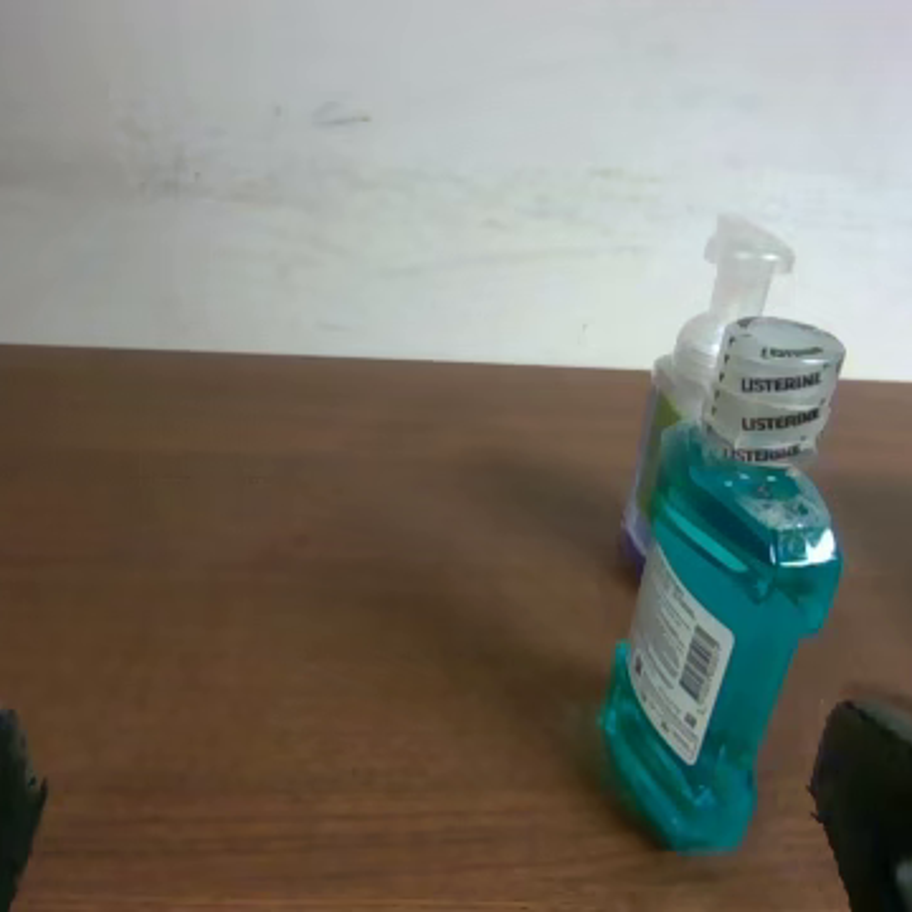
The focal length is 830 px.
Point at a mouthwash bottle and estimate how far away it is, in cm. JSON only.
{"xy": [741, 578], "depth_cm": 22.6}
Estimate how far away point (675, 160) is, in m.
0.561
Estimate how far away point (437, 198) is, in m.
0.570
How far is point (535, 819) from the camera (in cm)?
28.3
